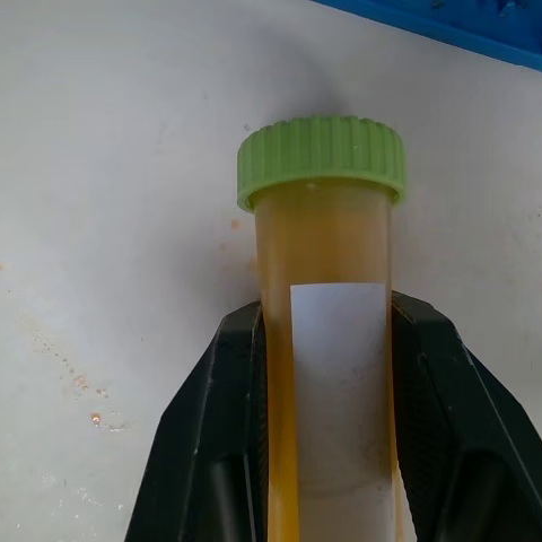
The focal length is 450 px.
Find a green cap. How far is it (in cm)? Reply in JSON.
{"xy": [347, 147], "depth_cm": 8.0}
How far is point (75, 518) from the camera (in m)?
0.11
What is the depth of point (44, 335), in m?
0.11
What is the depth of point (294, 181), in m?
0.08
